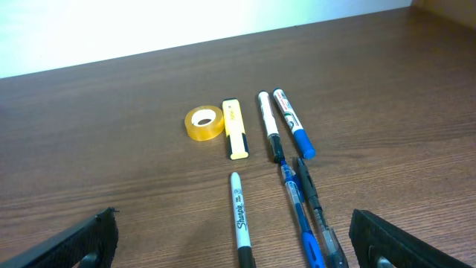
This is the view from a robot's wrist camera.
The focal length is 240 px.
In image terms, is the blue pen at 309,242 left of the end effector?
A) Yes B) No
B) No

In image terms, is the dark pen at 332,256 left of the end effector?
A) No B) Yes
A) No

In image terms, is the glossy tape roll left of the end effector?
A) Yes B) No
A) Yes

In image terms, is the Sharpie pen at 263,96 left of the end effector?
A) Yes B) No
B) No

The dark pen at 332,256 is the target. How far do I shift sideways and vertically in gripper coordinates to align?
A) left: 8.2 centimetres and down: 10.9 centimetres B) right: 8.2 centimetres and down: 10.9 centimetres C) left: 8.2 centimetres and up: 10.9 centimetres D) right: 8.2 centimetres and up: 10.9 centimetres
B) right: 8.2 centimetres and down: 10.9 centimetres

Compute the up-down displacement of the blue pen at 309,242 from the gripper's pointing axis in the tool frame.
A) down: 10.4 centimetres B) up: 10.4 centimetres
A) down: 10.4 centimetres

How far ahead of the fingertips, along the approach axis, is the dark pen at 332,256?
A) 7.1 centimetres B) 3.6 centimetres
A) 7.1 centimetres

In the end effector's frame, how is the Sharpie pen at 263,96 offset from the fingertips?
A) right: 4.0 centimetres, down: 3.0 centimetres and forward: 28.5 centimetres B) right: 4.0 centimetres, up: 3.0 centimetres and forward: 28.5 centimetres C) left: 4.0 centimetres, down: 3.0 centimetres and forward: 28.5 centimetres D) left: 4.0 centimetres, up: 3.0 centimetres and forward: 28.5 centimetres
A) right: 4.0 centimetres, down: 3.0 centimetres and forward: 28.5 centimetres

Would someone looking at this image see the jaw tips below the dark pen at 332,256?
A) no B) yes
A) no

